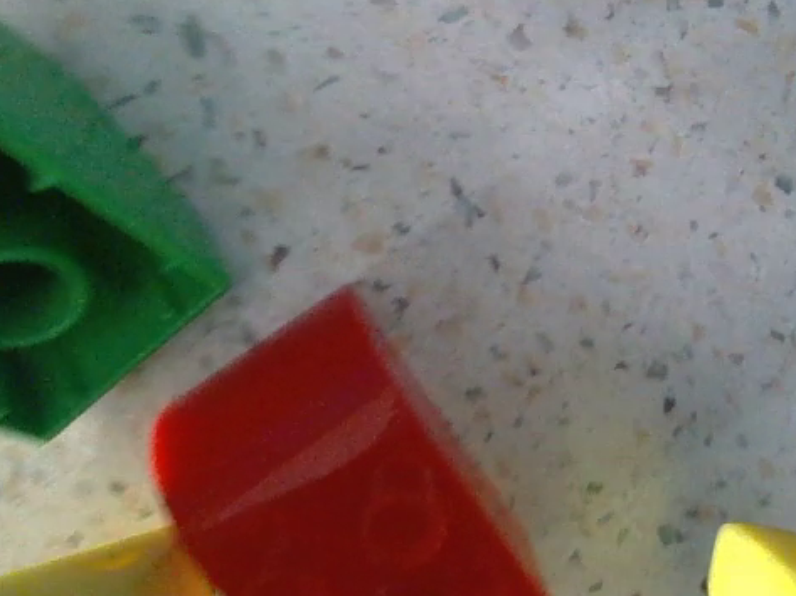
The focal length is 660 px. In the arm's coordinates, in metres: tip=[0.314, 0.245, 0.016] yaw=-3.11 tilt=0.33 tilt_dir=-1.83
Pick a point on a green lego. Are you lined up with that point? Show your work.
Green lego: pixel (61, 260)
Spot straight below the gripper: (459, 557)
Gap right in the image ≈ -0.044 m
Gap up in the image ≈ 0.043 m
Image right, in the arm's axes = (cos(yaw), sin(yaw)) = (cos(-3.11), sin(-3.11)) = (-1.000, -0.032)
Image up, in the arm's axes = (-sin(yaw), cos(yaw)) = (0.032, -1.000)
Move = gap right × image right + gap up × image up = -0.044 × (-1.000, -0.032) + 0.043 × (0.032, -1.000) = (0.045, -0.042) m
New position = tip + move = (0.314, 0.245) + (0.045, -0.042) = (0.359, 0.203) m
Distance to move = √(0.045² + (-0.042)²) = 0.062 m
Lined up (within 0.02 m)? 0.062 ≥ 0.02, so no
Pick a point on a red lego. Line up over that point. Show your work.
Red lego: pixel (325, 499)
Spot straight below the gripper: (459, 557)
Gap right in the image ≈ -0.016 m
Gap up in the image ≈ 0.017 m
Image right, in the arm's axes = (cos(yaw), sin(yaw)) = (cos(-3.11), sin(-3.11)) = (-1.000, -0.032)
Image up, in the arm's axes = (-sin(yaw), cos(yaw)) = (0.032, -1.000)
Move = gap right × image right + gap up × image up = -0.016 × (-1.000, -0.032) + 0.017 × (0.032, -1.000) = (0.017, -0.016) m
New position = tip + move = (0.314, 0.245) + (0.017, -0.016) = (0.331, 0.229) m
Distance to move = √(0.017² + (-0.016)²) = 0.023 m
Lined up to begin with (within 0.02 m)? 0.023 ≥ 0.02, so no
